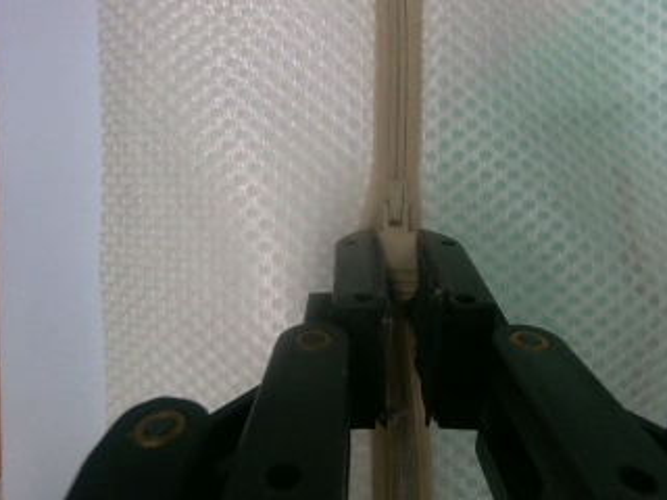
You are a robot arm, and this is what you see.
* **estimated depth of the slider:** 0.10 m.
* **camera depth of pixel column 605, row 296:** 0.12 m.
